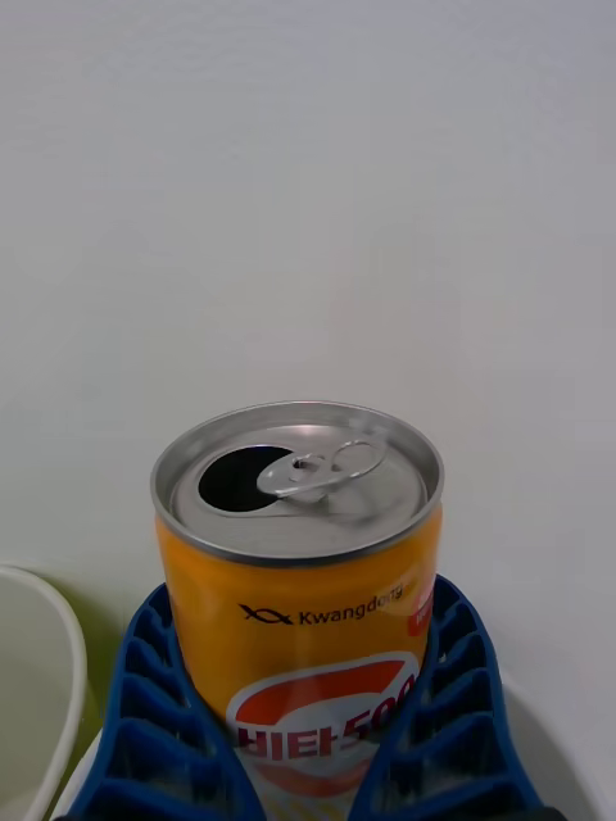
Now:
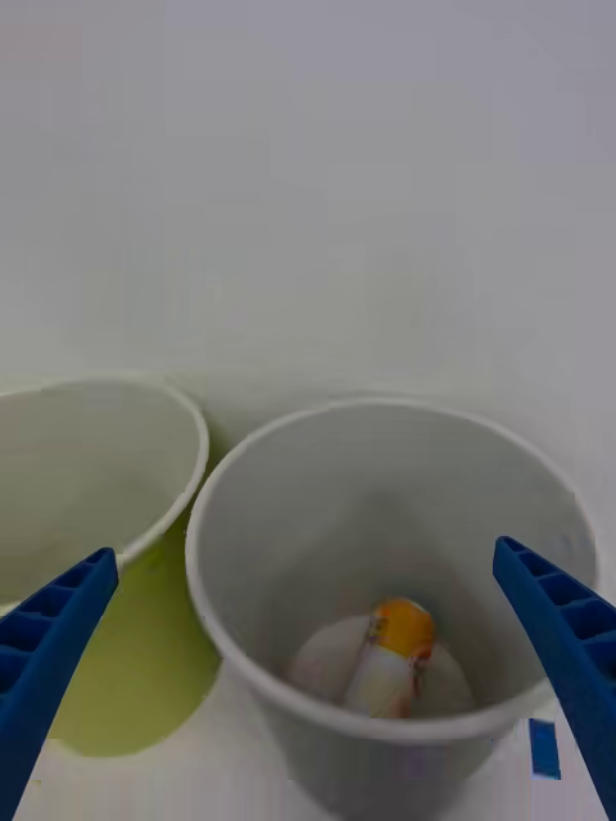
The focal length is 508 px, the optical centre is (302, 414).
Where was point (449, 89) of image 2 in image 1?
[374, 205]
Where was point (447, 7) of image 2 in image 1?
[360, 103]
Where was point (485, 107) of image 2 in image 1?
[425, 227]
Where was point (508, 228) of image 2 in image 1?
[469, 379]
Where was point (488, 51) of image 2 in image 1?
[422, 158]
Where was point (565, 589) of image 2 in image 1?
on the gripper
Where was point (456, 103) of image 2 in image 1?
[385, 223]
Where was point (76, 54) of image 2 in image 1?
out of view
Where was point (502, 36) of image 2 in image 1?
[439, 139]
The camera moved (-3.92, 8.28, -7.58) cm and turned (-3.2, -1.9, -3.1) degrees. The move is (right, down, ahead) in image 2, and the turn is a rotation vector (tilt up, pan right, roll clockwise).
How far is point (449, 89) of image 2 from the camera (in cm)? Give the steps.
In image 1: (374, 205)
Lens distortion: too large to triangulate
Estimated depth ≈ 26.2 cm
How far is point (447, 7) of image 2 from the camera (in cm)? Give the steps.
In image 1: (360, 103)
Lens distortion: too large to triangulate
Estimated depth ≈ 24.8 cm
